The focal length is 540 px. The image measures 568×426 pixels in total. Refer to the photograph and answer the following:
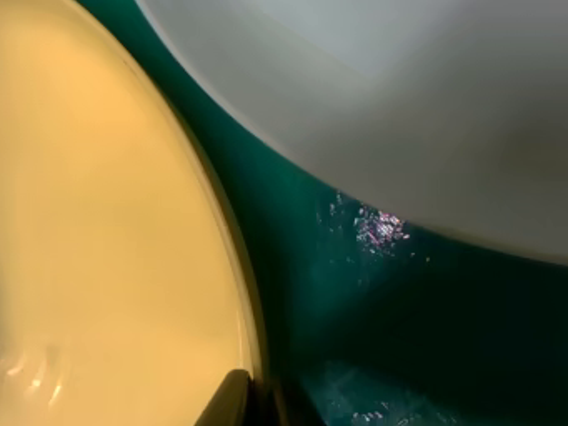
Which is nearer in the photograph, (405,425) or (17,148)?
(405,425)

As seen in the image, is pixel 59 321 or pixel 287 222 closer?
pixel 287 222

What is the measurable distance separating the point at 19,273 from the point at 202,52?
0.081 m

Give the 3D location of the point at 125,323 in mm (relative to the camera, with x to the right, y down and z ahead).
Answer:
(-37, 26, 125)

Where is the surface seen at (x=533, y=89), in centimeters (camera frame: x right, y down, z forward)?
(4.0, -2.0, 8.8)

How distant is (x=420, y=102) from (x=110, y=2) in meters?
0.073

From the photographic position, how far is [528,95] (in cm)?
8.8

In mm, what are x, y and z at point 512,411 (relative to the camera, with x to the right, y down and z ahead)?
(41, 36, 100)

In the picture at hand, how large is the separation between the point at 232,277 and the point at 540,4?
0.242 ft

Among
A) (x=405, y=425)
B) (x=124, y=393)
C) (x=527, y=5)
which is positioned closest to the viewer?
(x=527, y=5)

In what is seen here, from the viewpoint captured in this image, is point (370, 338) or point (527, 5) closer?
point (527, 5)

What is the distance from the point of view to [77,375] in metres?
0.133

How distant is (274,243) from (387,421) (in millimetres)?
42

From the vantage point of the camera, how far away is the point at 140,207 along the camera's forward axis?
0.119 meters

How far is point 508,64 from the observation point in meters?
0.089

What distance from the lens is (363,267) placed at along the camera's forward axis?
107mm

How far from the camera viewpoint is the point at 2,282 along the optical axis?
0.451 feet

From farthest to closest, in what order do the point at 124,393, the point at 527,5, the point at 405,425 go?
the point at 124,393
the point at 405,425
the point at 527,5

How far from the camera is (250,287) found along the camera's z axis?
0.112 meters

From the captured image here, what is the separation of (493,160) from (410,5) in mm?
30

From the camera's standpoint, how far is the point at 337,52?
98 mm

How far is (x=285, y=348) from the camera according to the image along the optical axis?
11.4cm

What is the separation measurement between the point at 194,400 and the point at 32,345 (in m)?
0.048
